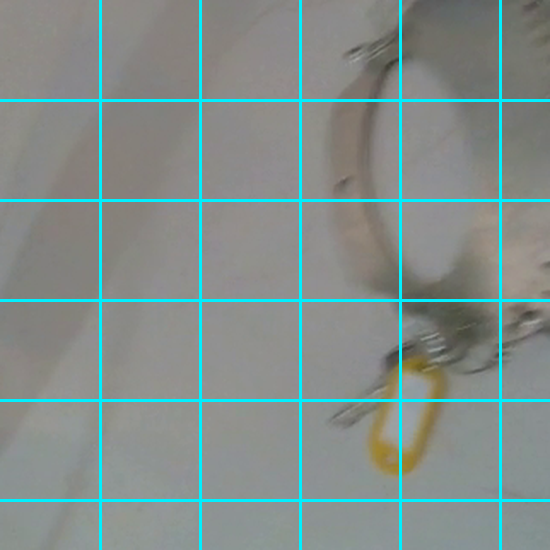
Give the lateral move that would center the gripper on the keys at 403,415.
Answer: 2.4 in to the right.
